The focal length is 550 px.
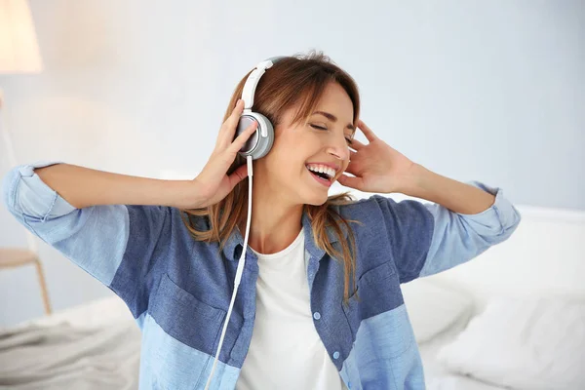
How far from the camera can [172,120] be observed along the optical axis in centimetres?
292

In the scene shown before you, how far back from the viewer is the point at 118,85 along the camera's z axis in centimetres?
314

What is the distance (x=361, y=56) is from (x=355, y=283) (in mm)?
1177

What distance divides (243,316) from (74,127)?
265cm

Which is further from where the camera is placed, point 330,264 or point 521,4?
point 521,4

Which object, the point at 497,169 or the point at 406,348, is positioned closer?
the point at 406,348

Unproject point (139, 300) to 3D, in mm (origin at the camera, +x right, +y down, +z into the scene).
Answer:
(-298, 207, 1084)

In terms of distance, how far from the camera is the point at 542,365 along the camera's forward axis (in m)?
1.44

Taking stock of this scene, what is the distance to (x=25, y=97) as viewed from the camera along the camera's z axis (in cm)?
344

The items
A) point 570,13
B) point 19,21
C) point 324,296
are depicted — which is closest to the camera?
point 324,296

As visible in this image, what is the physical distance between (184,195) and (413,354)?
2.09ft

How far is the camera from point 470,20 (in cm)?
188

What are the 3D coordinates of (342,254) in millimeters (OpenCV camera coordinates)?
(109, 130, 1200)

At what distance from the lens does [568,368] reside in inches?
55.6

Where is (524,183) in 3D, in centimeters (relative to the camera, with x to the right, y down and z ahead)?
(78, -4, 188)

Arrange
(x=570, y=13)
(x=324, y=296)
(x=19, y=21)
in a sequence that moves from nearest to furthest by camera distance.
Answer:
(x=324, y=296) → (x=570, y=13) → (x=19, y=21)

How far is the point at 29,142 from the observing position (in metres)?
3.49

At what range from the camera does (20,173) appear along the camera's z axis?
933mm

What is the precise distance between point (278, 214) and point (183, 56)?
6.05 feet

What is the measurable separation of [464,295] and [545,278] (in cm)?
27

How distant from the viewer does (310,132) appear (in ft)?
3.69

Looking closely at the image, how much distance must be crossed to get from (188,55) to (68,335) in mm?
1524

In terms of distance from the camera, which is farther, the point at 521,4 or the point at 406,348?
the point at 521,4
